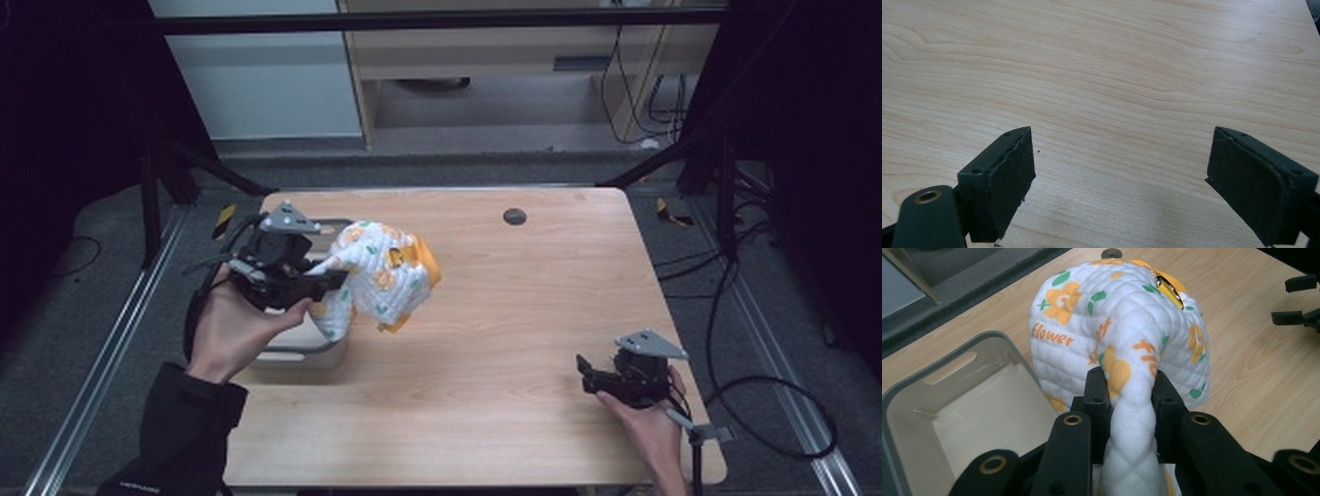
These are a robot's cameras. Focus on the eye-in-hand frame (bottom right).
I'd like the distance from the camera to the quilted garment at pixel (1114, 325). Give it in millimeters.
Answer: Maybe 89 millimeters.
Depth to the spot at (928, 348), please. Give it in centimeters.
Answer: 43.6 centimeters.
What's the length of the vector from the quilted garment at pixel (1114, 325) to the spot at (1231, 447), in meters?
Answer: They're about 0.057 meters apart.
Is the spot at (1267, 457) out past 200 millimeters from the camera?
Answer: Yes
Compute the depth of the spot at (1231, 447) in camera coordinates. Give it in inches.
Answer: About 2.3 inches.
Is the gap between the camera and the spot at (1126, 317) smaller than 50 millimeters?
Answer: No
